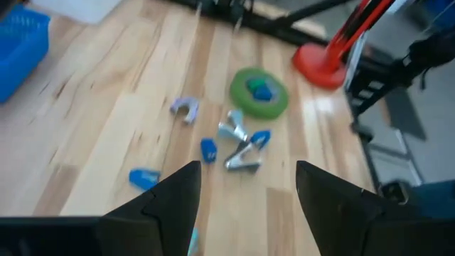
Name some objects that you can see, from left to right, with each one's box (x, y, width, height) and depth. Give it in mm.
1. blue plastic basket: [0, 5, 50, 98]; 369 mm
2. blue plastic piece: [129, 168, 32, 23]; 300 mm
3. purple U-shaped piece: [171, 97, 28, 27]; 401 mm
4. blue plastic piece: [200, 138, 18, 26]; 353 mm
5. silver metal bracket: [218, 110, 30, 32]; 397 mm
6. green round dish: [230, 68, 59, 51]; 443 mm
7. blue plastic piece: [250, 130, 21, 20]; 404 mm
8. blue plastic piece: [252, 85, 21, 17]; 465 mm
9. red stand: [292, 0, 103, 90]; 587 mm

